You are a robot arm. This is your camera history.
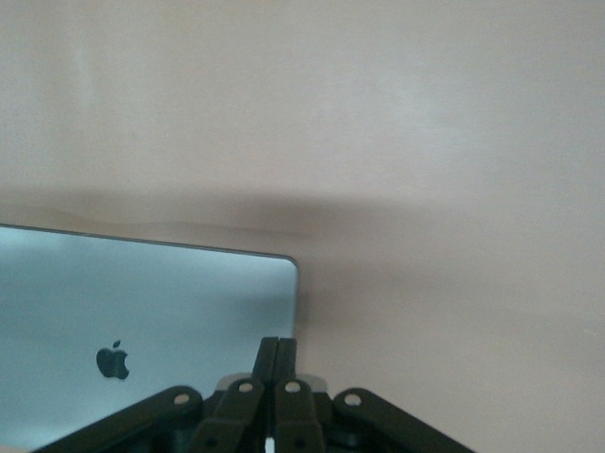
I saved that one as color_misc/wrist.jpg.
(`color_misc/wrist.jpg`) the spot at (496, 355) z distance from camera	288 millimeters.
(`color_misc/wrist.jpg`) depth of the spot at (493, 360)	289 millimeters.
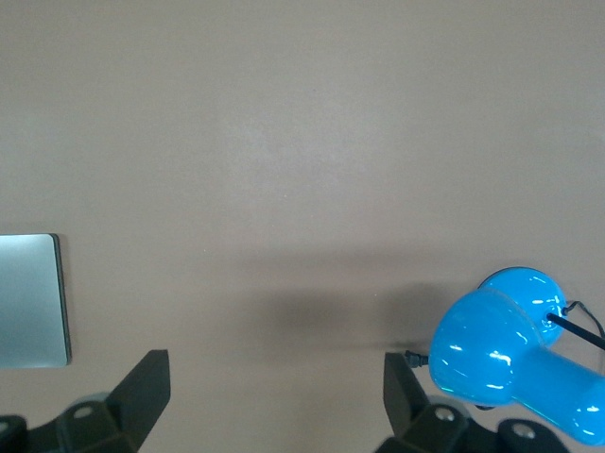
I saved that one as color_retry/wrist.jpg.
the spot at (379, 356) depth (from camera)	565 millimeters.
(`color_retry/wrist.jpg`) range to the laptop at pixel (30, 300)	561 millimeters.
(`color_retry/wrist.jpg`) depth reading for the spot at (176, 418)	585 millimeters.
